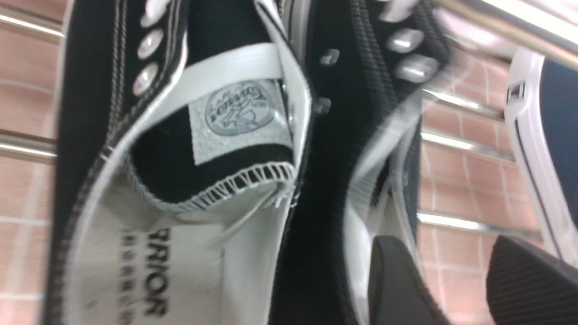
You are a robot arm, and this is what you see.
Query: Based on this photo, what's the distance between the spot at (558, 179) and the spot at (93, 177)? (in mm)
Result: 282
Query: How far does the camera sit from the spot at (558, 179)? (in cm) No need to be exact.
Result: 27
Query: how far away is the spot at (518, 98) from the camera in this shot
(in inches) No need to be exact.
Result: 11
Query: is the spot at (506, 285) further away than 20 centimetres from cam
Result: nope
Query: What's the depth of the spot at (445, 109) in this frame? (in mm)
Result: 390
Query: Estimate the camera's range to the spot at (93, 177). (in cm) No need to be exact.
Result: 11
